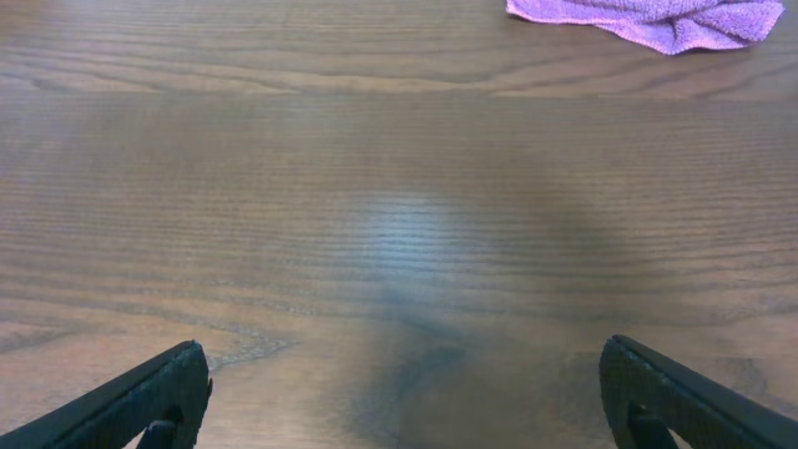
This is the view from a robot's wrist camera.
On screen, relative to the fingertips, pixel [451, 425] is lower.
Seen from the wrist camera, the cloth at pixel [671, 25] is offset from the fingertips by 8.5 inches to the right.
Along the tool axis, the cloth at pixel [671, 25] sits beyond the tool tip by 11.1 inches.
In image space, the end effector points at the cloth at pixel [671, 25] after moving up.
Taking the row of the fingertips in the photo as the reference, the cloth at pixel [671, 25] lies above it.
